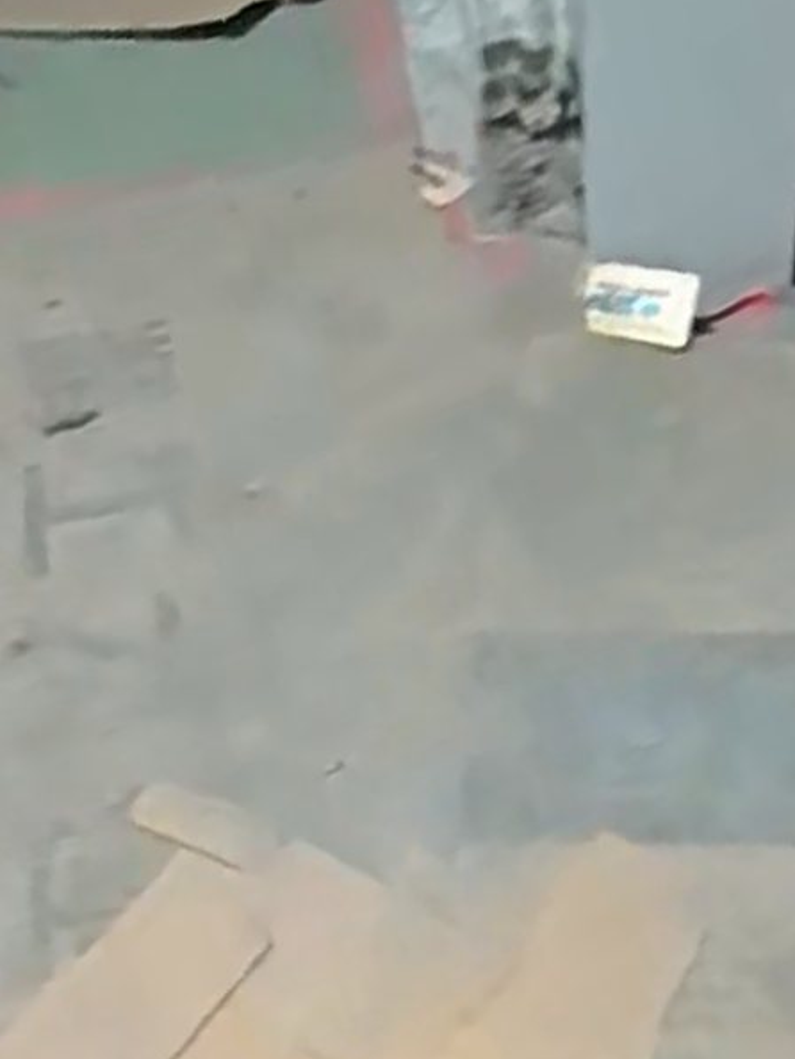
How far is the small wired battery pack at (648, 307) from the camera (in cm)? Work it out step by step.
Opposite edges: (581, 296), (696, 315)
Physical span ≈ 7.9 cm
Span in the image = √((696 − 581)² + (315 − 296)²) = 117 px
Focal length ≈ 1440 px
Depth = focal length × physical span ÷ span in the image = 1440 × 7.9 ÷ 117 = 97.2 cm
